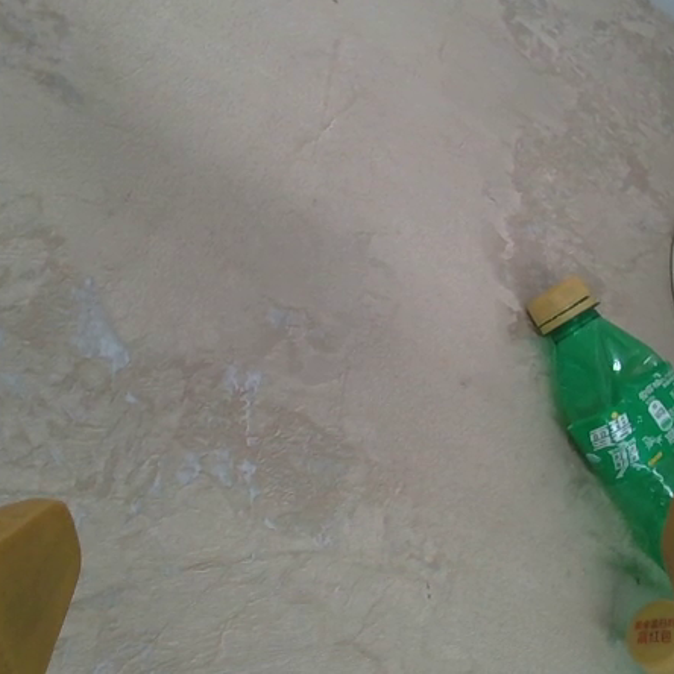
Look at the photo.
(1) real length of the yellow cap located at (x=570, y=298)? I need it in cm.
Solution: 2.9
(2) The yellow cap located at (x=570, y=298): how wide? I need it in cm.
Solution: 1.8
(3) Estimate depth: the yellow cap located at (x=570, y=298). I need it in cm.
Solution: 28.8
